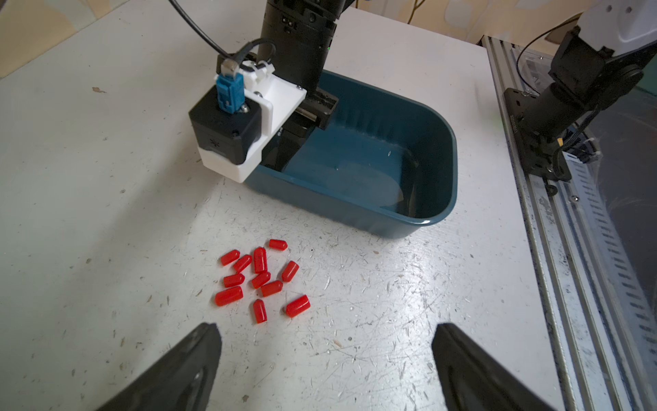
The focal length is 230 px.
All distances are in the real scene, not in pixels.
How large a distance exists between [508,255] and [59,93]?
1.944ft

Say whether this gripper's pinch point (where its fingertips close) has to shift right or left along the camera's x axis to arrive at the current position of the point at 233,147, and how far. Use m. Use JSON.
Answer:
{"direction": "left", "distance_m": 0.058}

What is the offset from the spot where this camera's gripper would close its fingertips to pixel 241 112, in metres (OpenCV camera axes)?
(-0.055, -0.104, 0.051)

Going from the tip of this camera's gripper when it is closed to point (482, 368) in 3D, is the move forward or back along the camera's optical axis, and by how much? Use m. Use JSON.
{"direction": "back", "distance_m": 0.027}

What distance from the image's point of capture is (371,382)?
0.196m

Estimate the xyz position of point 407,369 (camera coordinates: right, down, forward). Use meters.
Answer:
(0.071, 0.139, 0.204)

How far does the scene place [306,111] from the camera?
0.211 metres

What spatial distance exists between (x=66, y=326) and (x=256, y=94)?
9.09 inches

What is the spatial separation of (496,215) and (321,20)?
0.298 meters

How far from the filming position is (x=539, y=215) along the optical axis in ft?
1.030

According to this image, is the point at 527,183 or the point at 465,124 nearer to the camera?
the point at 527,183

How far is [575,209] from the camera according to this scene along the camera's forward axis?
0.323 m

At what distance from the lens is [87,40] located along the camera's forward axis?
0.347 metres

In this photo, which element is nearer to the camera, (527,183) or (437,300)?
(437,300)

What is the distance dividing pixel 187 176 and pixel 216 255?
9.8cm

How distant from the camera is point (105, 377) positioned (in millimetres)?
173

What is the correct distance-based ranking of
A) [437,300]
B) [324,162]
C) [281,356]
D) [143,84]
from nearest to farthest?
[281,356] → [437,300] → [324,162] → [143,84]

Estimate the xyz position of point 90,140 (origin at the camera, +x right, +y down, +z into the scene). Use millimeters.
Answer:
(-278, -69, 268)

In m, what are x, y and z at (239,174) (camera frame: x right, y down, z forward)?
(-0.061, -0.018, 0.157)

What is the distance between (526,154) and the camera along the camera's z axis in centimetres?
35.5

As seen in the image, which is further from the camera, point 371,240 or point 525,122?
point 525,122

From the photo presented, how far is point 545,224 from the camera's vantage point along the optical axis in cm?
30.5

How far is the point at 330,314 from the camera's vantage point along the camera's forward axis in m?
0.217

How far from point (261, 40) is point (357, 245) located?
196 mm

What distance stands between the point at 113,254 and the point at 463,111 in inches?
20.26

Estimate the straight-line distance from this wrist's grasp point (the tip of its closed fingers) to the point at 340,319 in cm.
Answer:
13.2

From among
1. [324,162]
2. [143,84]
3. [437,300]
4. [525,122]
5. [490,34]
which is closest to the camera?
[437,300]
